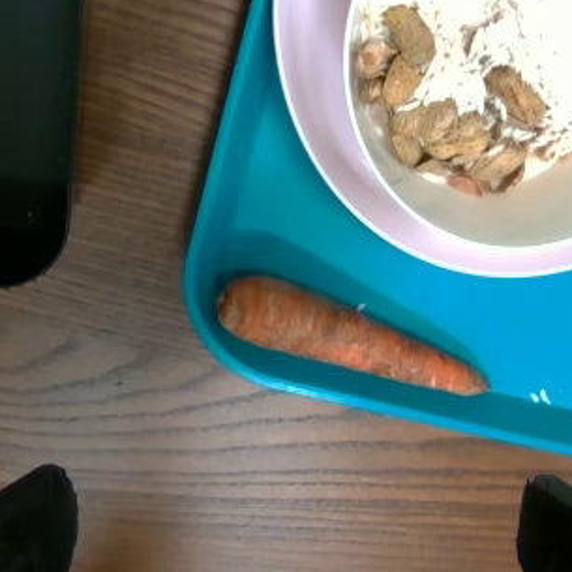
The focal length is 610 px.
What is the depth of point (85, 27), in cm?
21.2
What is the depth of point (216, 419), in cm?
27.3
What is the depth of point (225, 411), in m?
0.272
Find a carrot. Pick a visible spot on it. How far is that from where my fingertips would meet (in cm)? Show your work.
Where the fingertips would meet: pixel (294, 498), depth ≈ 9.5 cm
Carrot: pixel (280, 317), depth ≈ 22.8 cm
Ahead = object depth - fingertip depth = 22.8 - 9.5 = 13.3 cm
Right of the fingertips ≈ -0.6 cm
Down from the fingertips ≈ -2.1 cm
Distance = √(ahead² + right² + down²) = √(13.3² + (-0.6)² + (-2.1)²) = 13.5 cm
